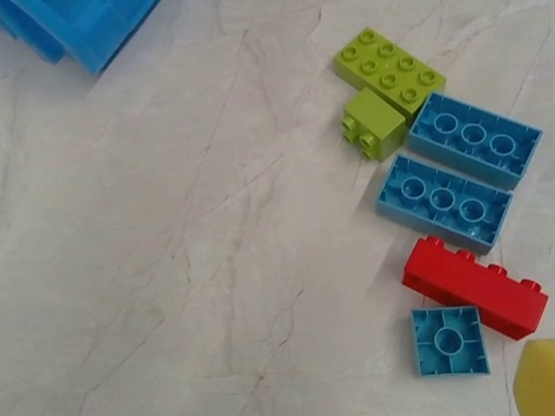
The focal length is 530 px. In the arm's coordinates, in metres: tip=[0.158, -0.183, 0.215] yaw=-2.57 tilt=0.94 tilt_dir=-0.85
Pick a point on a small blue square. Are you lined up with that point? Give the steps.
Small blue square: pixel (448, 335)
Going straight down, the gripper lands at: (334, 413)
Gap right in the picture ≈ 0.059 m
Gap up in the picture ≈ 0.033 m
Picture right, in the arm's axes = (cos(yaw), sin(yaw)) = (cos(-2.57), sin(-2.57)) = (-0.841, -0.541)
Picture up, in the arm's axes = (-sin(yaw), cos(yaw)) = (0.541, -0.841)
Move = gap right × picture right + gap up × picture up = 0.059 × (-0.841, -0.541) + 0.033 × (0.541, -0.841) = (-0.032, -0.060) m
New position = tip + move = (0.158, -0.183) + (-0.032, -0.060) = (0.126, -0.243) m
Distance to move = √((-0.032)² + (-0.060)²) = 0.068 m
Lined up (within 0.02 m)? 0.068 ≥ 0.02, so no
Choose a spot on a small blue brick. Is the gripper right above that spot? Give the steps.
Small blue brick: pixel (478, 142)
Going straight down, the gripper lands at: (334, 413)
Gap right in the picture ≈ 0.091 m
Gap up in the picture ≈ 0.132 m
Picture right, in the arm's axes = (cos(yaw), sin(yaw)) = (cos(-2.57), sin(-2.57)) = (-0.841, -0.541)
Picture up, in the arm's axes = (-sin(yaw), cos(yaw)) = (0.541, -0.841)
Move = gap right × picture right + gap up × picture up = 0.091 × (-0.841, -0.541) + 0.132 × (0.541, -0.841) = (-0.005, -0.160) m
New position = tip + move = (0.158, -0.183) + (-0.005, -0.160) = (0.153, -0.343) m
Distance to move = √((-0.005)² + (-0.160)²) = 0.160 m
Lined up (within 0.02 m)? 0.160 ≥ 0.02, so no
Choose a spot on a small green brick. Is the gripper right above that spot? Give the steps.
Small green brick: pixel (371, 62)
Going straight down, the gripper lands at: (334, 413)
Gap right in the picture ≈ 0.041 m
Gap up in the picture ≈ 0.198 m
Picture right, in the arm's axes = (cos(yaw), sin(yaw)) = (cos(-2.57), sin(-2.57)) = (-0.841, -0.541)
Picture up, in the arm's axes = (-sin(yaw), cos(yaw)) = (0.541, -0.841)
Move = gap right × picture right + gap up × picture up = 0.041 × (-0.841, -0.541) + 0.198 × (0.541, -0.841) = (0.073, -0.189) m
New position = tip + move = (0.158, -0.183) + (0.073, -0.189) = (0.231, -0.372) m
Distance to move = √(0.073² + (-0.189)²) = 0.203 m
Lined up (within 0.02 m)? 0.203 ≥ 0.02, so no
